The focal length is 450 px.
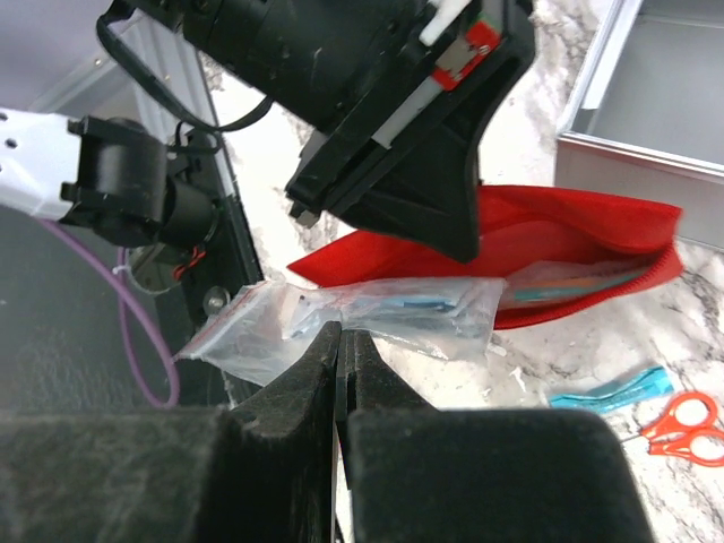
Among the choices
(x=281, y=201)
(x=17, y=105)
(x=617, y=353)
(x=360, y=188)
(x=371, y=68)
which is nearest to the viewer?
(x=371, y=68)

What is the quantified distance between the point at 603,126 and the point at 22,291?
0.642 m

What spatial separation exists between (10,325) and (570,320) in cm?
61.6

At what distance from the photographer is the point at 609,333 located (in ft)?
0.999

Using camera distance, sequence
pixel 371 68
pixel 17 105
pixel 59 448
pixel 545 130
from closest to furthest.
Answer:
pixel 59 448, pixel 371 68, pixel 545 130, pixel 17 105

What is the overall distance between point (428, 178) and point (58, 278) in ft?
1.678

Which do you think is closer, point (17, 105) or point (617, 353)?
point (617, 353)

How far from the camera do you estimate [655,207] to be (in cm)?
16.0

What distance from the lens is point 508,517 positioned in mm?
29

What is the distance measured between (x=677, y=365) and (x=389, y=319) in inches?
8.56

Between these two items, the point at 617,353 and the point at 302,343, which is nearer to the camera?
the point at 302,343

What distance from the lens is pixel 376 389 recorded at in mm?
87

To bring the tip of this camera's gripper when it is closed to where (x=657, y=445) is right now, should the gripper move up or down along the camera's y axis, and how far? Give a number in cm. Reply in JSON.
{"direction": "down", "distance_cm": 9.2}

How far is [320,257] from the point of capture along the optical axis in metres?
0.238

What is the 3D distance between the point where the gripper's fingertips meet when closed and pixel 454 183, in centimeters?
7.7

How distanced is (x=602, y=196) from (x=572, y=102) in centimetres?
7.7

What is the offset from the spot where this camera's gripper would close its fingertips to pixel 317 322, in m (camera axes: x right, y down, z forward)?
(-0.014, 0.003, 0.046)

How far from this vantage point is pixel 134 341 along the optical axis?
0.458 metres

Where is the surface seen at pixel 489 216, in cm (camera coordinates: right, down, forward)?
(5.9, -2.7, 20.8)

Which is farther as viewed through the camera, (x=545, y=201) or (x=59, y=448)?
(x=545, y=201)

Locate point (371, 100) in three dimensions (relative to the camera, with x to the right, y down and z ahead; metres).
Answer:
(0.002, -0.051, 0.129)

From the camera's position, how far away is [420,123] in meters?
0.139

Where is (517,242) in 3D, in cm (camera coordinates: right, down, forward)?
(7.6, -1.5, 22.0)

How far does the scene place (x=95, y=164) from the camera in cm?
30.7

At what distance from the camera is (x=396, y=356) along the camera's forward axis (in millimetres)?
357

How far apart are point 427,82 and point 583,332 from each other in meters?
0.249

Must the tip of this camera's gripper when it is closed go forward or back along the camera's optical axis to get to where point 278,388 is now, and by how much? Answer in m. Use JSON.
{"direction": "back", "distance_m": 0.061}
